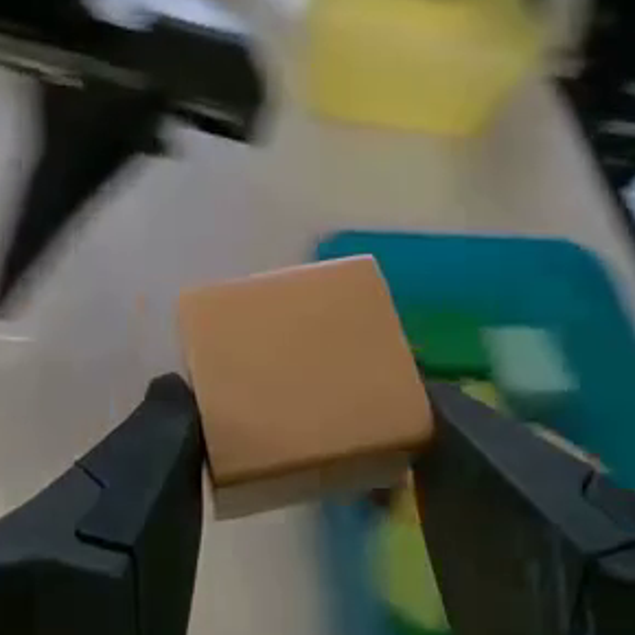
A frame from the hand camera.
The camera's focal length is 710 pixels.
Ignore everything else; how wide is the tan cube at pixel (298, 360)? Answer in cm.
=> 2.9 cm.
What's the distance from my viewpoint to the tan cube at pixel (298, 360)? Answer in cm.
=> 9.7 cm.
